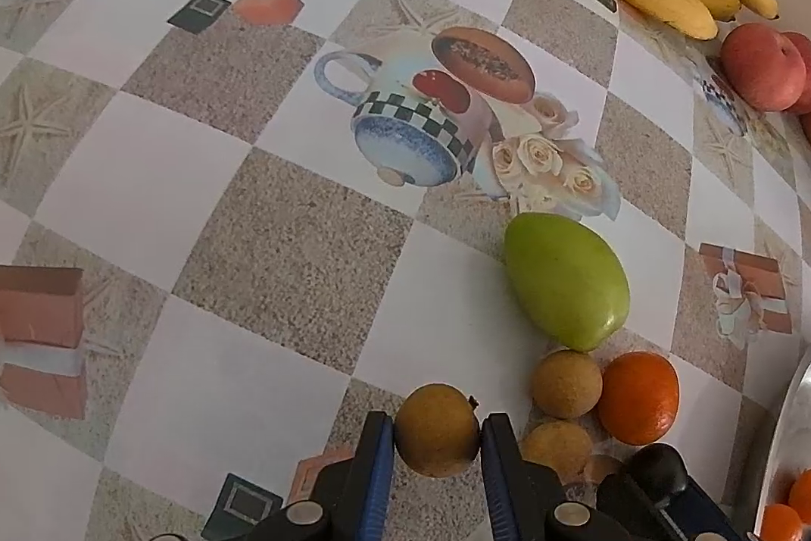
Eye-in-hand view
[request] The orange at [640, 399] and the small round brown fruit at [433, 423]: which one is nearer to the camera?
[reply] The small round brown fruit.
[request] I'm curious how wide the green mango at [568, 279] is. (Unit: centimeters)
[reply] About 4 cm.
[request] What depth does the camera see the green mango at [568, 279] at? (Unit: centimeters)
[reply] About 15 cm.
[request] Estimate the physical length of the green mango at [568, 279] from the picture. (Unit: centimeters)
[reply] About 5 cm.
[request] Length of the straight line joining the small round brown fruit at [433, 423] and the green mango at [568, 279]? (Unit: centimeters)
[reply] About 6 cm.
